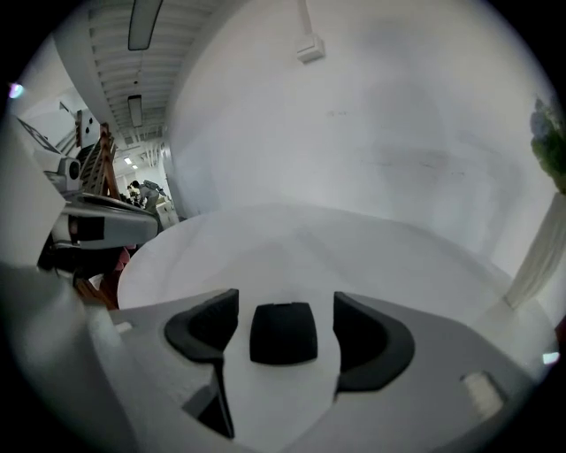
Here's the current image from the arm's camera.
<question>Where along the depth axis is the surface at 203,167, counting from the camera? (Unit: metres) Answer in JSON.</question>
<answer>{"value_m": 1.090}</answer>
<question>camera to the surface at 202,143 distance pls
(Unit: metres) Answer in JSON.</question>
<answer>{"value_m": 0.965}</answer>
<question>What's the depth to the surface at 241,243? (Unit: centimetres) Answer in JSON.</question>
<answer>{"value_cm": 30.7}</answer>
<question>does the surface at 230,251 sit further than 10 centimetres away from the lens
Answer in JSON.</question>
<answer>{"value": true}</answer>
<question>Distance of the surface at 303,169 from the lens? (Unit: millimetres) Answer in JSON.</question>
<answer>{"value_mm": 482}</answer>
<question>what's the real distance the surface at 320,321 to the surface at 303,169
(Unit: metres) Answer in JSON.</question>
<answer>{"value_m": 0.477}</answer>
